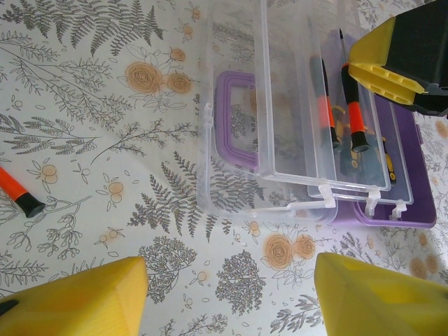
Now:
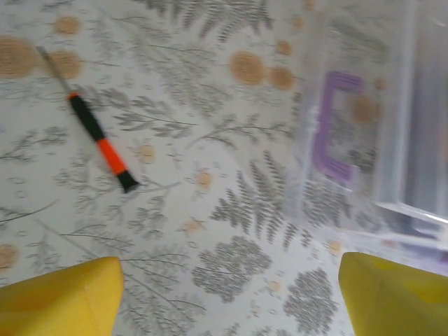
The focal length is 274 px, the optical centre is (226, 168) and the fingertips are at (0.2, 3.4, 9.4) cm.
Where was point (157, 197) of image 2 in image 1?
[67, 214]
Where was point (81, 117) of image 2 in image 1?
out of view
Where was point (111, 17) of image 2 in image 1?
out of view
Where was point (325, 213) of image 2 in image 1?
[241, 199]
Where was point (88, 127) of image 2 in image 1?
out of view
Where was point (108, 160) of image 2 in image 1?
[4, 187]
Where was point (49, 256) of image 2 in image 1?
out of view
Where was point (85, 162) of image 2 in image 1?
out of view
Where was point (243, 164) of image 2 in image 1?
[153, 167]
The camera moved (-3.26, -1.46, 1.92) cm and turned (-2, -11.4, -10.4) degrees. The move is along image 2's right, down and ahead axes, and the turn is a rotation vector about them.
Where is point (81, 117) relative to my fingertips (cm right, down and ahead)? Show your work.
Same point in image 1: out of view, so can't triangulate
Depth ≈ 22.5 cm
Right of the camera ≈ -12.1 cm
Down from the camera ≈ -4.2 cm
Offset = (right, down, depth) - fingertips = (-12.1, -4.2, 22.5) - (0.2, 3.4, 9.4) = (-12.3, -7.6, 13.1) cm
Between the fingers? no
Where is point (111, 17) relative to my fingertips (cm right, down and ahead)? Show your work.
Same point in image 1: out of view, so can't triangulate
Depth ≈ 25.8 cm
Right of the camera ≈ -11.0 cm
Down from the camera ≈ -14.4 cm
Offset = (right, down, depth) - fingertips = (-11.0, -14.4, 25.8) - (0.2, 3.4, 9.4) = (-11.2, -17.8, 16.4) cm
Between the fingers? no
